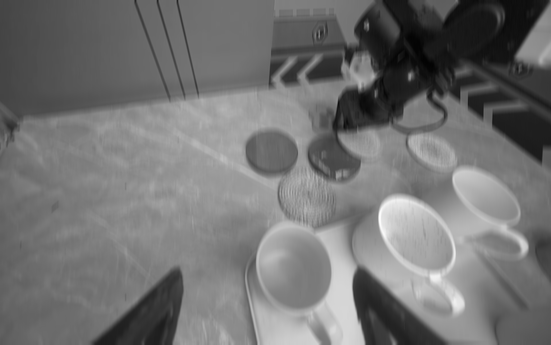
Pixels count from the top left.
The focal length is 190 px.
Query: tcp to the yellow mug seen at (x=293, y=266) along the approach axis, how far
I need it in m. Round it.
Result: 0.13 m.
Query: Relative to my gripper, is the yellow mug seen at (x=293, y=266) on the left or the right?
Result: Right.
